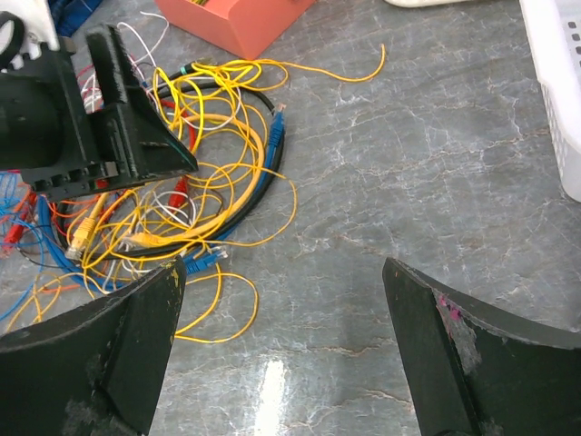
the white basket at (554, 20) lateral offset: Right 153 mm
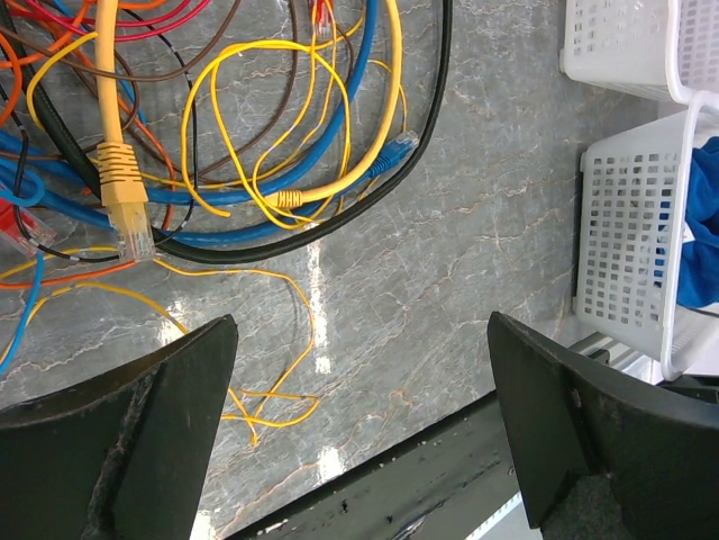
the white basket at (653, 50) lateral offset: Right 224 mm
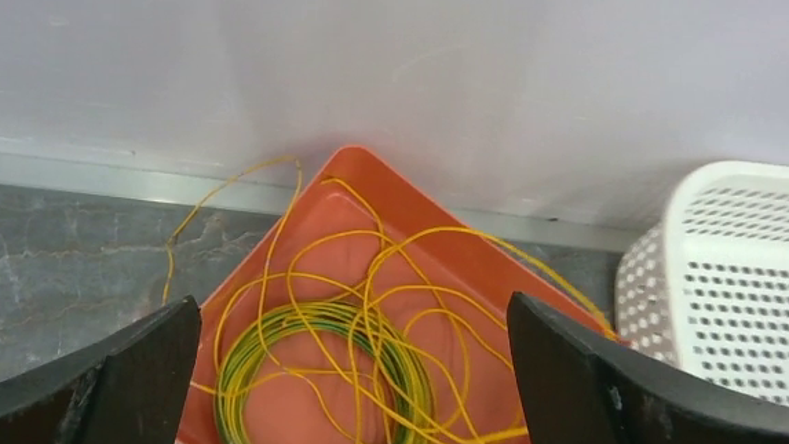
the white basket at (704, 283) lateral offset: Right 259 mm
